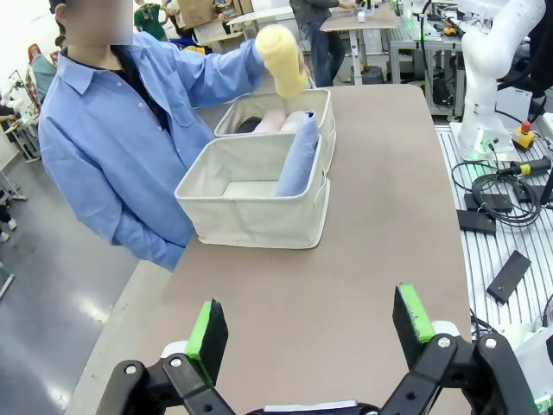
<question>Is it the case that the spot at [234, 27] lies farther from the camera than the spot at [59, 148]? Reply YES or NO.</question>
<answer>YES</answer>
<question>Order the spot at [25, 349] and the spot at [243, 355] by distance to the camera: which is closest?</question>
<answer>spot at [243, 355]</answer>
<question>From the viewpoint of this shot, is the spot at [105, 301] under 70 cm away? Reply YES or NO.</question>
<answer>NO</answer>
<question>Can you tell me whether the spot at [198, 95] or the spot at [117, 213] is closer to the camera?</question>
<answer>spot at [117, 213]</answer>
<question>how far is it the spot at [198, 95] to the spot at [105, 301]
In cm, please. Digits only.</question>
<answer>165.1</answer>
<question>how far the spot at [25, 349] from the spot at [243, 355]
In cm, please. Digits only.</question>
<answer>225.9</answer>
